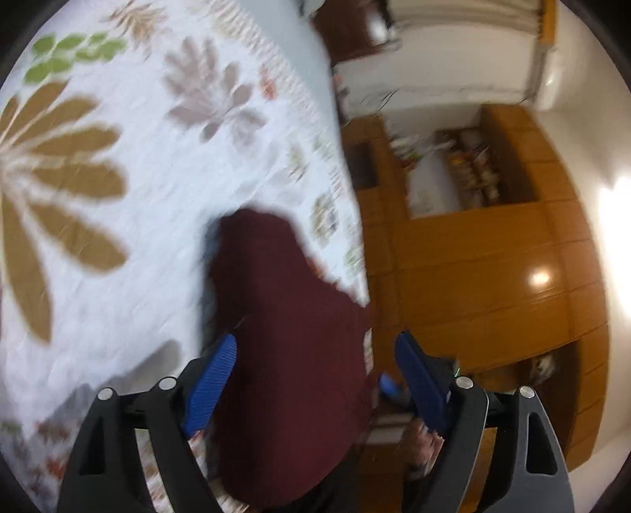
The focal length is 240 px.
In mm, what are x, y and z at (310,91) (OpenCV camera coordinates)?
(-11, -487, 536)

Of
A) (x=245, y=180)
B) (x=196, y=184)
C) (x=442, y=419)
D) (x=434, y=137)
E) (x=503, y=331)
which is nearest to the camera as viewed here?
(x=442, y=419)

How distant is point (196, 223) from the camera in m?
0.148

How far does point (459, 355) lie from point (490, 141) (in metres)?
2.122

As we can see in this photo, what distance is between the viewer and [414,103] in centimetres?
176.7

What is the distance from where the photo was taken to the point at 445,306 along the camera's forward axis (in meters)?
1.364

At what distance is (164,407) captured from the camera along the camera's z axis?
0.183 feet

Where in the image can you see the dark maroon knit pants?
[284, 336]

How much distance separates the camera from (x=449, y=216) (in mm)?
1487

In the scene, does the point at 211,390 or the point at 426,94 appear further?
the point at 426,94

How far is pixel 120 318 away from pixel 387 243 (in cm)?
165.1

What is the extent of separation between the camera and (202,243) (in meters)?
0.152

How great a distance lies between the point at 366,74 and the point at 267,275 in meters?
2.138

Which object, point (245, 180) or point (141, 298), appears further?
point (245, 180)

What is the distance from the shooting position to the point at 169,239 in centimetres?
12.5

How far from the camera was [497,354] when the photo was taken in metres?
1.151

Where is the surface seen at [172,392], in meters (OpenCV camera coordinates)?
(-0.049, 0.043, 0.064)

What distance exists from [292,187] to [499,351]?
1617 millimetres
